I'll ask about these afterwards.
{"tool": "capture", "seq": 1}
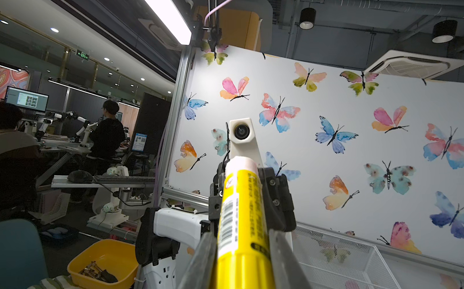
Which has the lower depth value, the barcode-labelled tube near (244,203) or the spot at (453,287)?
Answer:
the barcode-labelled tube near (244,203)
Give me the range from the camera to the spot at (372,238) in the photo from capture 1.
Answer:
around 631 millimeters
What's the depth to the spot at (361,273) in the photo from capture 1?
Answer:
around 606 millimeters
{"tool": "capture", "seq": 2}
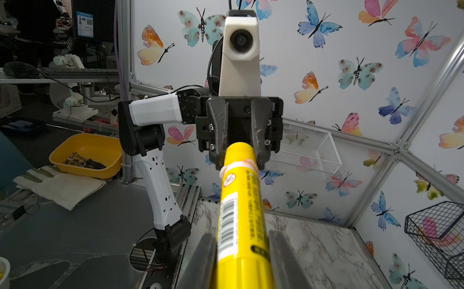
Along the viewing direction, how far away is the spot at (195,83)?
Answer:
around 668 millimeters
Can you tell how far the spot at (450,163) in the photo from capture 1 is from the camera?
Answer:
around 588 millimeters
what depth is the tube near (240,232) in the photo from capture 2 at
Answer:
around 77 millimeters
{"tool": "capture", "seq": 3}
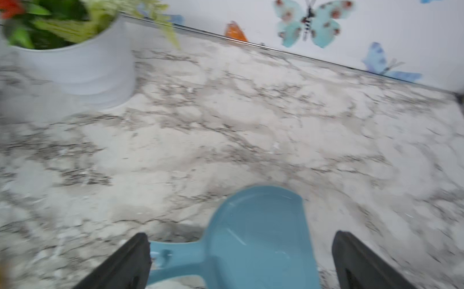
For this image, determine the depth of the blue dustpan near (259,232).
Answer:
around 245 millimeters
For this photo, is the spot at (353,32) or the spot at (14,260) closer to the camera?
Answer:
the spot at (14,260)
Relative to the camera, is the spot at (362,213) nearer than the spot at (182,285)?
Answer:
no
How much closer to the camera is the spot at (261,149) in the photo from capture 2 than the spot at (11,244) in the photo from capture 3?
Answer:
52 millimeters
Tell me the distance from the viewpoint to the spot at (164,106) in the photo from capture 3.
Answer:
around 333 millimeters
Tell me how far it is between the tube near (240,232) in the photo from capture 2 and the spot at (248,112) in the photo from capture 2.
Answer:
around 136 millimeters
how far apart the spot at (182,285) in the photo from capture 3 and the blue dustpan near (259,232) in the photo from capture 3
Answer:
around 101 millimeters
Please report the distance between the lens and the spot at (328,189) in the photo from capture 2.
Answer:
around 869 millimeters
